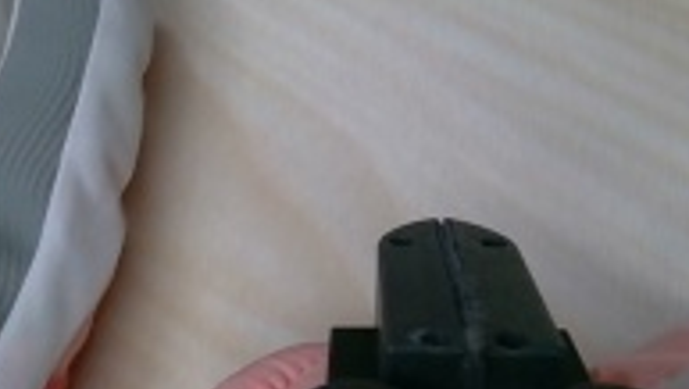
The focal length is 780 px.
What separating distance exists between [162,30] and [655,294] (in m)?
0.115

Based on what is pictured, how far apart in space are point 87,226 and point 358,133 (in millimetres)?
55

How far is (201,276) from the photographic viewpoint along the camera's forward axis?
15.2 centimetres

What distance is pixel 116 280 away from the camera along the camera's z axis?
0.155 metres

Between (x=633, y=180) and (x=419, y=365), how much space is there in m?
0.082

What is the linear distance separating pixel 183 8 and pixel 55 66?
0.033m

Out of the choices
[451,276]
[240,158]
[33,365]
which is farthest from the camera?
[240,158]

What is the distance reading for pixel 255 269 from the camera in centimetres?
15.1

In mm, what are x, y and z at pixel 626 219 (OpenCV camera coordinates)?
(52, 5, 141)

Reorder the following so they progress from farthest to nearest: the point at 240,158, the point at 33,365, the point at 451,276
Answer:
the point at 240,158 > the point at 33,365 > the point at 451,276

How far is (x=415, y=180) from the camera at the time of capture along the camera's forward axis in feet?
0.496

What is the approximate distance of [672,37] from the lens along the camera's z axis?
5.94 inches

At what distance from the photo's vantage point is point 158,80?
16.9 centimetres

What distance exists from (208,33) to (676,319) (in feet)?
0.362

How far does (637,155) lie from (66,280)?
10.8 centimetres

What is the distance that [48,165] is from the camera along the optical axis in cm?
14.7

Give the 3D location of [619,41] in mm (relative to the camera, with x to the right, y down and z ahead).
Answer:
(54, -30, 153)

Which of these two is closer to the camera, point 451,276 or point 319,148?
point 451,276

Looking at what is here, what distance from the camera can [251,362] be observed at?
0.475 ft

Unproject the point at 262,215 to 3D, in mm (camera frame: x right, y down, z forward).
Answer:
(-16, 4, 154)

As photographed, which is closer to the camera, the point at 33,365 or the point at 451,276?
the point at 451,276

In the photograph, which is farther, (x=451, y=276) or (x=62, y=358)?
(x=62, y=358)

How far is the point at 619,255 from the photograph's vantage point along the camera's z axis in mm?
139
